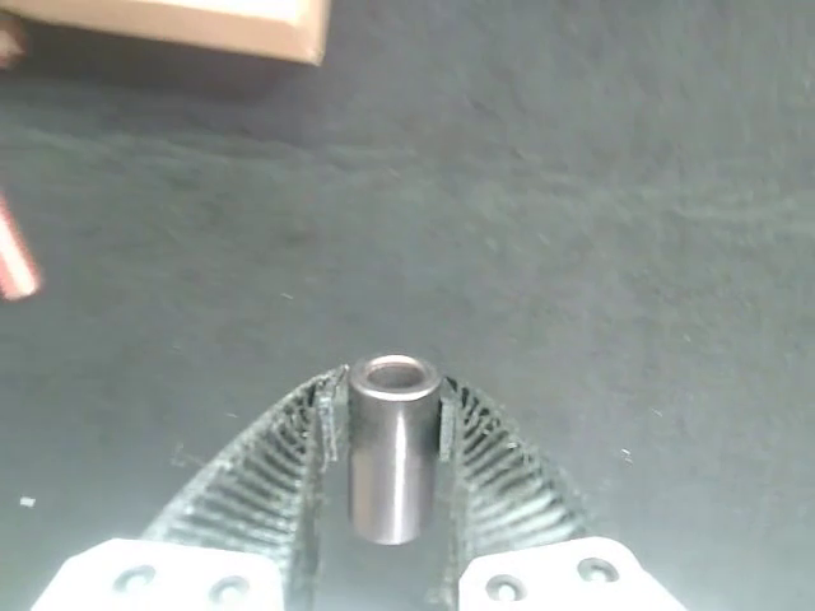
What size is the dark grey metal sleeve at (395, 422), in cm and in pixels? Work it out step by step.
Real size ≈ 4.0 cm
Endpoints: (395, 355), (395, 544)
Size in pixels = 544 - 355 = 189 px
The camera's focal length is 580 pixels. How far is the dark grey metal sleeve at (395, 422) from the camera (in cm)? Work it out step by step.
Distance = focal length · real size / size in pixels = 580 · 4.0 / 189 = 12.3 cm
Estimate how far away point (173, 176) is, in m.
0.222
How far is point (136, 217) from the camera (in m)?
0.222
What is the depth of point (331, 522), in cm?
23.2
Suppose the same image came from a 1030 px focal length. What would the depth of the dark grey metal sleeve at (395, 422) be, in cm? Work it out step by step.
Distance = focal length · real size / size in pixels = 1030 · 4.0 / 189 = 21.8 cm
